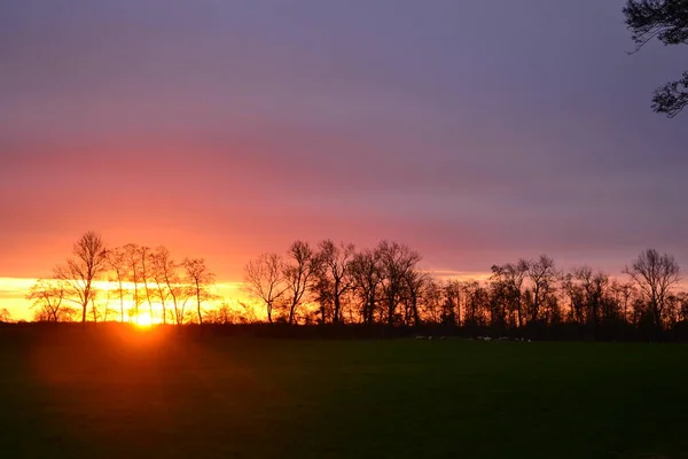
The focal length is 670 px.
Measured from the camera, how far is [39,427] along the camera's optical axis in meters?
18.4

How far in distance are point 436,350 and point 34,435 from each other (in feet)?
137

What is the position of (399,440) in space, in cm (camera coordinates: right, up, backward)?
(149, -563, -1789)

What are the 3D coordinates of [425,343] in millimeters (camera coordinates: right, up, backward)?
(8505, -11836, -69312)

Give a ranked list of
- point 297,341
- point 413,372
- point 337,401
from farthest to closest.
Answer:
1. point 297,341
2. point 413,372
3. point 337,401

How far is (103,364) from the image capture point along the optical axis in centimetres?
3794

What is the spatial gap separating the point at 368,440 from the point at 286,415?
11.8 ft

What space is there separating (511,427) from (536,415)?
5.75 ft

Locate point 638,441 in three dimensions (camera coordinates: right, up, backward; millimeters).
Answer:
(7758, -5581, -17625)

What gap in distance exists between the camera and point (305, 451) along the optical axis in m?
16.8

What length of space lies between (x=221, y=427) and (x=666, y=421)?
1282cm

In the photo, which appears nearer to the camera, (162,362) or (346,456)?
(346,456)

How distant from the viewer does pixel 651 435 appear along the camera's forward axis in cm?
1805

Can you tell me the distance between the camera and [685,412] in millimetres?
20281

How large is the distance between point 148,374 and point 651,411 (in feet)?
70.3

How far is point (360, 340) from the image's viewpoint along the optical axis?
7875 centimetres

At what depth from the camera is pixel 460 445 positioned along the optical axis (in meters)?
17.4

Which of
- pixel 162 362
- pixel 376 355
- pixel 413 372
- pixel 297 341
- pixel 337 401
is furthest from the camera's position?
pixel 297 341

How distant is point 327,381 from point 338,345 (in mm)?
35269

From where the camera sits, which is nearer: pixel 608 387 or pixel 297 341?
pixel 608 387

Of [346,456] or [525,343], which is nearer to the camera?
[346,456]

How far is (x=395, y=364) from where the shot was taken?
128ft

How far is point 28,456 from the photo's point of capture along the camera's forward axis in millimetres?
15844
